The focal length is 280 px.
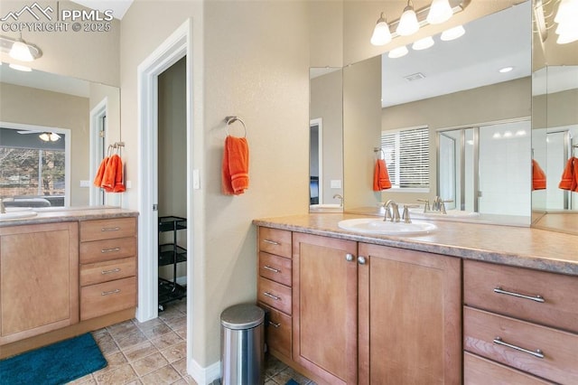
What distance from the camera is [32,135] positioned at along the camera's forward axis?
2.23 m

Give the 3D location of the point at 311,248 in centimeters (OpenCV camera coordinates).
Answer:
(12, 30, 150)

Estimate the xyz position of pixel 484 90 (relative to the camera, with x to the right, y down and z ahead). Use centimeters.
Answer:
(111, -57, 157)

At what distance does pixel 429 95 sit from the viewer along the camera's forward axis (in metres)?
1.80

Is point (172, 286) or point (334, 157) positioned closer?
point (334, 157)

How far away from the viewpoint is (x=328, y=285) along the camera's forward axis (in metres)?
1.42

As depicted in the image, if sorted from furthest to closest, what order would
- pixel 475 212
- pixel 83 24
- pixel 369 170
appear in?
pixel 83 24, pixel 369 170, pixel 475 212

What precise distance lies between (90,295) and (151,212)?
0.74 meters

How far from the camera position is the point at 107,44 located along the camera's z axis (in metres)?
2.65

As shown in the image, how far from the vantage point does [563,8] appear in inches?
53.1

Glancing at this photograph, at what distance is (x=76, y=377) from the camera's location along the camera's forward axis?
5.37 ft

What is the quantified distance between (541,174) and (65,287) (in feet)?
10.1

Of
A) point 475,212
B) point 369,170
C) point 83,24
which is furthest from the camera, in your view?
point 83,24

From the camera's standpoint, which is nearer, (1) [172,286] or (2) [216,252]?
(2) [216,252]

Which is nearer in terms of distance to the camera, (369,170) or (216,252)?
(216,252)

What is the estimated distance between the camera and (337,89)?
223 centimetres

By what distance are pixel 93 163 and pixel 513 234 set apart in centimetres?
311

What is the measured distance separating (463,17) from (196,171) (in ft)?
5.83

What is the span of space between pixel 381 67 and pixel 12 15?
2874 millimetres

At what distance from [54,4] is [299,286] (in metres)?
3.06

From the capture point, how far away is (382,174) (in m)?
2.01

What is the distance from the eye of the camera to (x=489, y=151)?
1.58 meters

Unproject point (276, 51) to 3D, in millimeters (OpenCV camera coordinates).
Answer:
(-87, -996, 1972)
